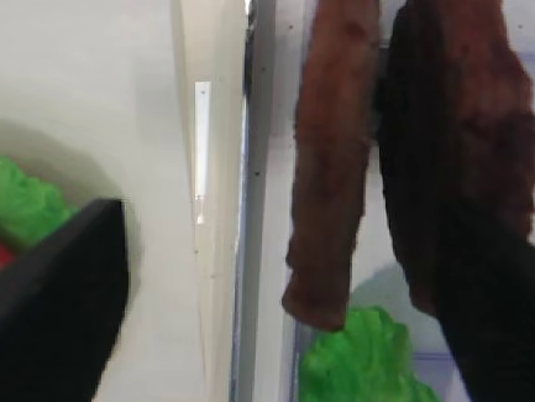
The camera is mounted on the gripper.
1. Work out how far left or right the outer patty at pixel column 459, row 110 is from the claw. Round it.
Right 0.04 metres
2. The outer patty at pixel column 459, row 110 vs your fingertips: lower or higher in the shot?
Higher
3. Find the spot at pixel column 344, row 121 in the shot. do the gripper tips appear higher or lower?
Lower
